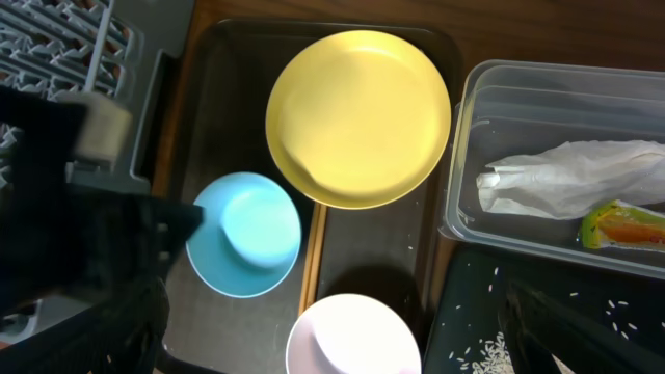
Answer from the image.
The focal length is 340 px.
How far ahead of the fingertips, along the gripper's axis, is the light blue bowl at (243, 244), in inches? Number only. 9.3
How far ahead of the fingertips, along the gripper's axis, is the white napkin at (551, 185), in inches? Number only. 7.9
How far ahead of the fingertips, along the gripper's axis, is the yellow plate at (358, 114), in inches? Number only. 11.2
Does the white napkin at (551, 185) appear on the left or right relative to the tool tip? right
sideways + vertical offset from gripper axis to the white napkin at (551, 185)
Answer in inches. right: 7.7 and down: 2.1
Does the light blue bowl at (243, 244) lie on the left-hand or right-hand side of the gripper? left
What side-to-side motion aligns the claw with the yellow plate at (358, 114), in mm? right: 29
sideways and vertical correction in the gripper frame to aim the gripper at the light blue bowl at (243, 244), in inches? left: 3.8 and down: 5.5
